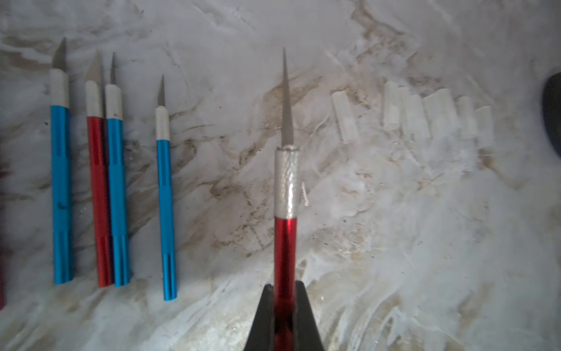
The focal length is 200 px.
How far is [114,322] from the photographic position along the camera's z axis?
4.67 inches

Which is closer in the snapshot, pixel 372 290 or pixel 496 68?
pixel 372 290

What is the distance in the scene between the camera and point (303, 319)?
71mm

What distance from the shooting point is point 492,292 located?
0.203 meters

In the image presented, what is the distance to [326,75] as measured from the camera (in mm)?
169

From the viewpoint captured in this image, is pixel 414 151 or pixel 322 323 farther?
pixel 414 151

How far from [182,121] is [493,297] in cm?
33.3

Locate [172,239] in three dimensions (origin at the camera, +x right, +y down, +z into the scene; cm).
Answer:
(-6.7, 3.5, 12.7)

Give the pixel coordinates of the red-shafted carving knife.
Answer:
[285, 237]

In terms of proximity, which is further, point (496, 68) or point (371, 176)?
point (496, 68)

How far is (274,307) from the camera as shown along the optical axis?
0.075 meters

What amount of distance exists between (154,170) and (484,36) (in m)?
0.367

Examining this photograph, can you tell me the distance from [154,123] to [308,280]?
15.2 cm

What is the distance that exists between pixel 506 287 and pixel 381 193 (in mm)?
182

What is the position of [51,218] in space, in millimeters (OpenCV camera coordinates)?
(-131, 19, 114)

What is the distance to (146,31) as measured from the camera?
13.5 centimetres

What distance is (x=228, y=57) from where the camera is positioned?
0.485 feet

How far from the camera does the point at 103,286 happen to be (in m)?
0.113
